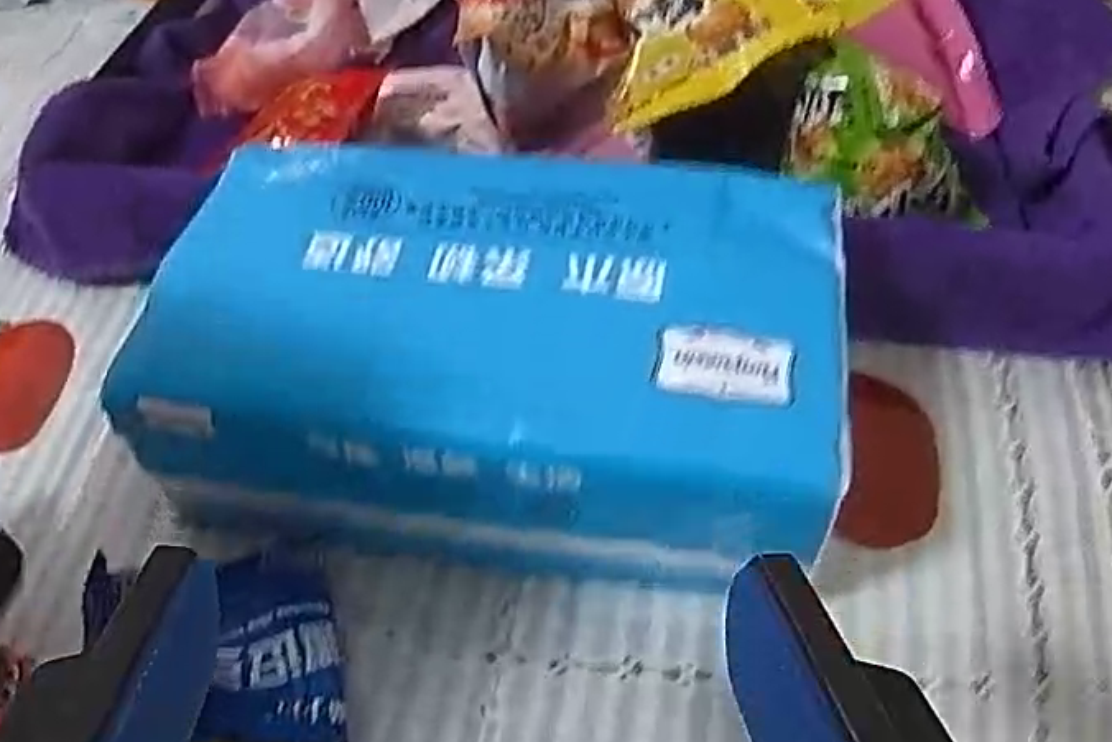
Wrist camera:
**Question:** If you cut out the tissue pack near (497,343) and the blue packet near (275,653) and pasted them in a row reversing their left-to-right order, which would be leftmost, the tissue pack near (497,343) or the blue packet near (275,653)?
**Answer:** the tissue pack

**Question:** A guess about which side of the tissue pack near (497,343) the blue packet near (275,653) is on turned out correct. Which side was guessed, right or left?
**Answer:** left

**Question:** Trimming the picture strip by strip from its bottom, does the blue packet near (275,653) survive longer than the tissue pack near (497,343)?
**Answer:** no

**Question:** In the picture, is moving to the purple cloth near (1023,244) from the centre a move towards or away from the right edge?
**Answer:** towards

